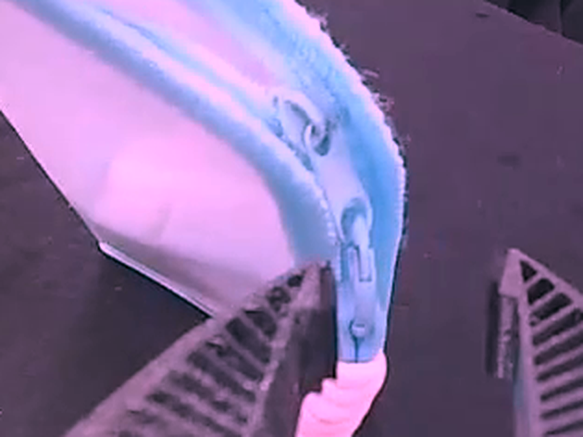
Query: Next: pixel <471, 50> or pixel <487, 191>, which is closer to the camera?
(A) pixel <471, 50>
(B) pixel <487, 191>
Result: B
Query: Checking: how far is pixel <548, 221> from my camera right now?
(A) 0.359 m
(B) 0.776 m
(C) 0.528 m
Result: A
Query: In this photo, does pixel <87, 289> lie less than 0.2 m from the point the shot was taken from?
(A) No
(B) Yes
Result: A
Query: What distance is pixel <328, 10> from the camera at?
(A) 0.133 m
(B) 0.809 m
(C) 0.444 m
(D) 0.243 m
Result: C
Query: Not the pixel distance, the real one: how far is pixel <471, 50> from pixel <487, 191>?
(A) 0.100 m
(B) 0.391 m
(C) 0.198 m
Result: A
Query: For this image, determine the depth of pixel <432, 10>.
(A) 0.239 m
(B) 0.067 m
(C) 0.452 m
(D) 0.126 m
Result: C
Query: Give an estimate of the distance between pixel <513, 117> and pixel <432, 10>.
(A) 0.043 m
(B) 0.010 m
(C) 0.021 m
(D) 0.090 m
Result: D
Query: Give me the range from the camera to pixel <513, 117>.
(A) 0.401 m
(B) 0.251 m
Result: A
